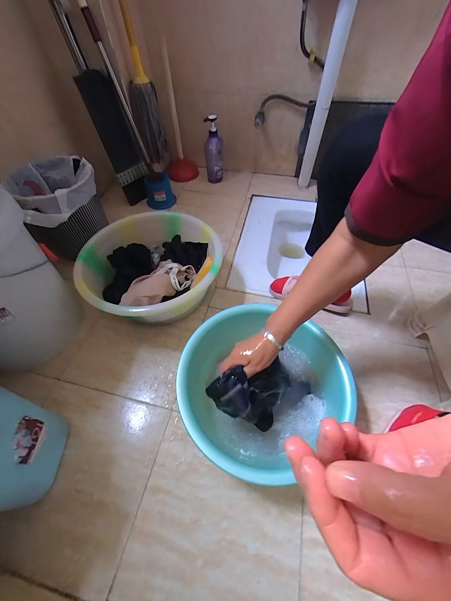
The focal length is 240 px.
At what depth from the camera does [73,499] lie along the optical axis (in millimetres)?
456

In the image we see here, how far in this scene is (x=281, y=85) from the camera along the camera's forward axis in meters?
0.877

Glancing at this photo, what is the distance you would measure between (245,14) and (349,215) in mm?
838

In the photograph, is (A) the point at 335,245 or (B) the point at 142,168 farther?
(B) the point at 142,168

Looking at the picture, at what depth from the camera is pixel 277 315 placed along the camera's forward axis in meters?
0.435

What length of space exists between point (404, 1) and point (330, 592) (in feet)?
4.497

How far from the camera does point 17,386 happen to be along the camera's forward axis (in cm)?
57.4

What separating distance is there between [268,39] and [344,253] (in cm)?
89.6

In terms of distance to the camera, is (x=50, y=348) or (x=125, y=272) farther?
(x=125, y=272)

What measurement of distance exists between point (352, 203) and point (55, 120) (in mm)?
997

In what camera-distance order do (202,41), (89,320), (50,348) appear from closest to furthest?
1. (50,348)
2. (89,320)
3. (202,41)

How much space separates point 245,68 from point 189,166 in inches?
15.02

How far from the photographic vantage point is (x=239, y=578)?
0.401 m

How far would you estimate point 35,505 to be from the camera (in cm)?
44.4

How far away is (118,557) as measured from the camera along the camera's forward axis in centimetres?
41.2

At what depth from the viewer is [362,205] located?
0.983 feet

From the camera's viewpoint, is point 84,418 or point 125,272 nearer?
point 84,418

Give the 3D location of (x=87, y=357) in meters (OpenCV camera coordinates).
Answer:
(-0.370, 0.152, 0.641)

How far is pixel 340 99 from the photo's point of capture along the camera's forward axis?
0.861 m

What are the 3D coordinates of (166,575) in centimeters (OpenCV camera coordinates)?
(-9.8, 45.8, 39.9)

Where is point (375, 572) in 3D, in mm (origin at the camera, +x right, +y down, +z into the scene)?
(63, 115, 102)

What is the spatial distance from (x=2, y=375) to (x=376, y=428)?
86.4cm

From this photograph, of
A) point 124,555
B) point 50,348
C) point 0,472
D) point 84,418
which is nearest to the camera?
point 0,472
